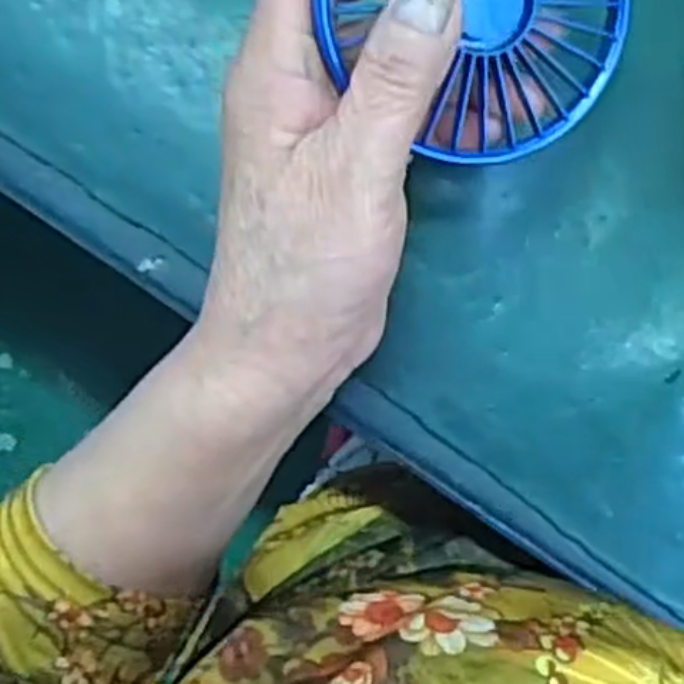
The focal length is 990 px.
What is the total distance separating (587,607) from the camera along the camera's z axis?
277 mm

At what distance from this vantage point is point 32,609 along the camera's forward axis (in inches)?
11.92

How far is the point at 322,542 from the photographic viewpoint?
0.456 m

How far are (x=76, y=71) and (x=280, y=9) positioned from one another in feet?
0.362

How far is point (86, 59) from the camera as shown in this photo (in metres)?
0.338

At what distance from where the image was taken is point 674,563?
320 millimetres

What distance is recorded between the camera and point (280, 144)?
248 millimetres

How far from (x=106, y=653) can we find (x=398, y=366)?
127 millimetres

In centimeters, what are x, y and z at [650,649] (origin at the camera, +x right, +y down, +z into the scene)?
(8.3, 8.1, 26.4)

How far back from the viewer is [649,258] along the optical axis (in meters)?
0.320

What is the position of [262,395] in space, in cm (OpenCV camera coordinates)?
(-2.0, 1.4, 26.5)

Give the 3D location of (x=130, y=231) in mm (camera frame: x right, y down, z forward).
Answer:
(-71, -38, 339)

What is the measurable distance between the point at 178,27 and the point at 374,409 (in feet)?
0.479

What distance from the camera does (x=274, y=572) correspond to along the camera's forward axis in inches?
17.70

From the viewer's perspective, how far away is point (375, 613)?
273 millimetres

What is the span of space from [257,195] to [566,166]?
124 mm
